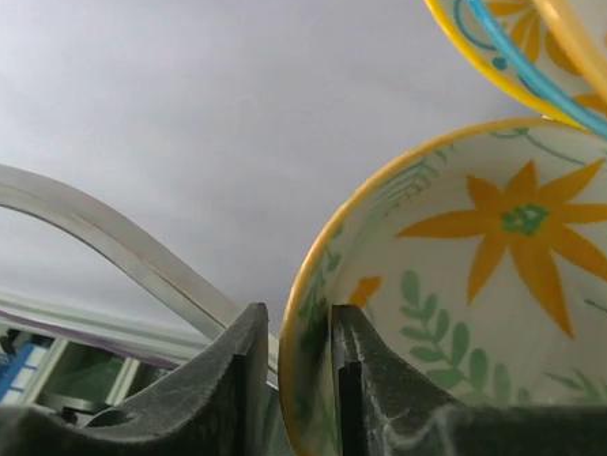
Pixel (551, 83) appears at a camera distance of 3.5 inches.
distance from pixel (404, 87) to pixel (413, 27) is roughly 1.9 inches
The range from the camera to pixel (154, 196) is 22.0 inches.
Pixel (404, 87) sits 17.2 inches from the camera.
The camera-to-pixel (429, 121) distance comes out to 17.8 inches.
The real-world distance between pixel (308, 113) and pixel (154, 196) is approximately 7.6 inches.
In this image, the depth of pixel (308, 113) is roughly 18.4 inches.
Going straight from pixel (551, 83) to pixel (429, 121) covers 14.8 inches.
